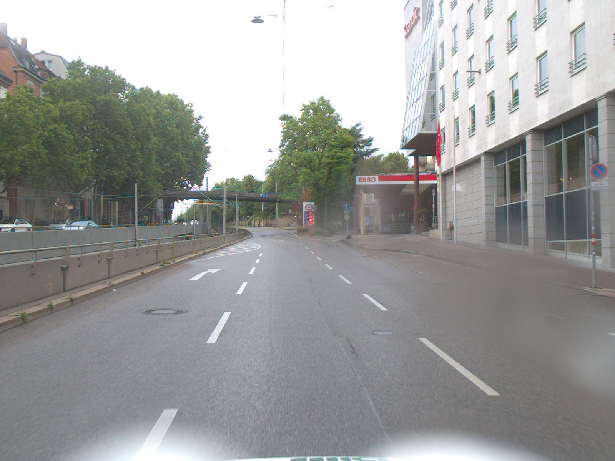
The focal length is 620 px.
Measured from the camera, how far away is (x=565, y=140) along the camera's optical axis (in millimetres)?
25843

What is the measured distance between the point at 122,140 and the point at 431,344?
7139cm

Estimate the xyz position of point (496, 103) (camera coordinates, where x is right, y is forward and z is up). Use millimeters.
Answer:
(9801, 32185, 6281)

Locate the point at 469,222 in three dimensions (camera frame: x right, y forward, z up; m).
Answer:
(10.07, 38.57, 0.47)

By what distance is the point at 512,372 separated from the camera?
689cm

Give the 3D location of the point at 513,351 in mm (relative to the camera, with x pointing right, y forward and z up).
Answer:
(2665, 8027, -1487)

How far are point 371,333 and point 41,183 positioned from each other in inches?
2604

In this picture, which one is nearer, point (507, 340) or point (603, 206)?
point (507, 340)

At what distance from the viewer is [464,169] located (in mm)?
39377

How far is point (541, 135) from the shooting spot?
27.8m

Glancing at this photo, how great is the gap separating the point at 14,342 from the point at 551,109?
23317 mm

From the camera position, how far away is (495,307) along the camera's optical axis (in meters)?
12.6

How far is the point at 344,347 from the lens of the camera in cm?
811

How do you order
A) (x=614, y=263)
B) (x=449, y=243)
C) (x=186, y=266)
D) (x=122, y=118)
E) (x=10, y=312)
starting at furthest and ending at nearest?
(x=122, y=118)
(x=449, y=243)
(x=186, y=266)
(x=614, y=263)
(x=10, y=312)

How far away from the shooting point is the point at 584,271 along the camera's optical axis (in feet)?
63.4

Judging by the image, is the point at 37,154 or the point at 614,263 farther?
the point at 37,154

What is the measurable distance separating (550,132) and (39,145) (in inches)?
1901

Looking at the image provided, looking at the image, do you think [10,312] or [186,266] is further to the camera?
[186,266]

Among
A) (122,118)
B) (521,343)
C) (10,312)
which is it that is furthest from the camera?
(122,118)

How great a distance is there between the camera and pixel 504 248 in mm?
31844

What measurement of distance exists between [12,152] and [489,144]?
4152 cm

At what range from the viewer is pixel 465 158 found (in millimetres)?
37749

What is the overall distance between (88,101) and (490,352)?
73566mm
